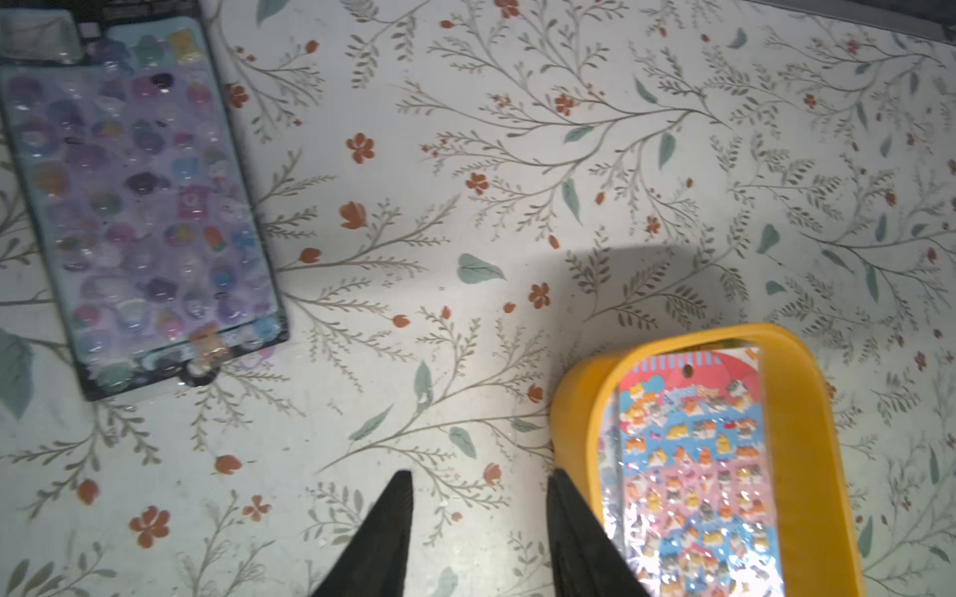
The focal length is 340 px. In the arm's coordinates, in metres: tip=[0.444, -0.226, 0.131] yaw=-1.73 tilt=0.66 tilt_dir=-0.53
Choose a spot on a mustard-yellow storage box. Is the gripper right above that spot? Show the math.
Mustard-yellow storage box: pixel (807, 413)
Where the gripper would land: (428, 415)
Offset right in the picture: about 0.212 m
Offset up in the picture: about 0.000 m
Picture right, in the arm's axes = (cos(yaw), sin(yaw)) = (cos(-1.73), sin(-1.73)) = (-0.159, -0.987)
Picture up, in the arm's axes = (-sin(yaw), cos(yaw)) = (0.987, -0.159)
Move = offset right * picture right + offset up * picture up = 0.212 * (-0.159, -0.987) + 0.000 * (0.987, -0.159) = (-0.034, -0.209) m
Goal = tip + move = (0.444, -0.226) + (-0.034, -0.209) = (0.410, -0.435) m
Length of the move = sqrt((-0.034)^2 + (-0.209)^2) = 0.212 m
Lined up (within 0.02 m)? 0.212 >= 0.02, so no
